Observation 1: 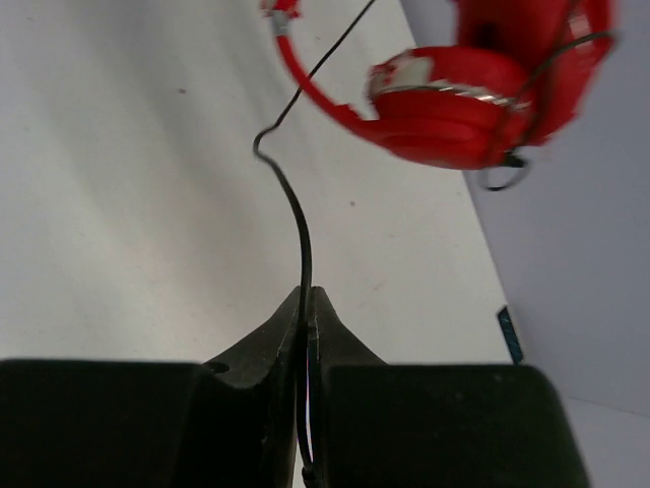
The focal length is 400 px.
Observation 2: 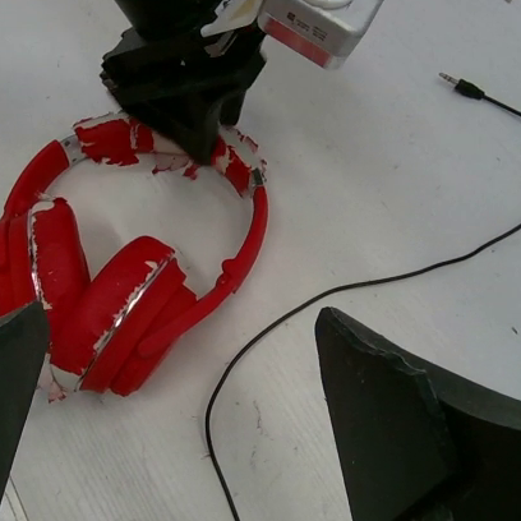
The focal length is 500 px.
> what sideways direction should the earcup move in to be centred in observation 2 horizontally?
right
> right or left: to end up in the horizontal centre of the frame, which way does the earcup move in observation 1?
left
